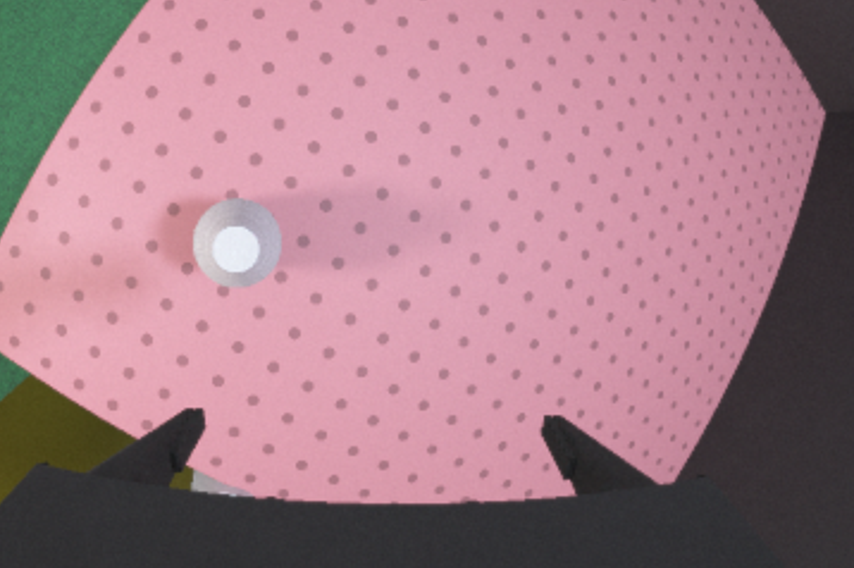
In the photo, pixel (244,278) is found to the left of the gripper.
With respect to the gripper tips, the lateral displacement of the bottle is 90 mm left.
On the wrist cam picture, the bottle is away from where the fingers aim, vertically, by 9 mm up.
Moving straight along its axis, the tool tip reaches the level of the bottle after 201 mm.
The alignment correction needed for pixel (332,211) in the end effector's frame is 46 mm left and 0 mm up.
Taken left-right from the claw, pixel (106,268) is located 273 mm left.
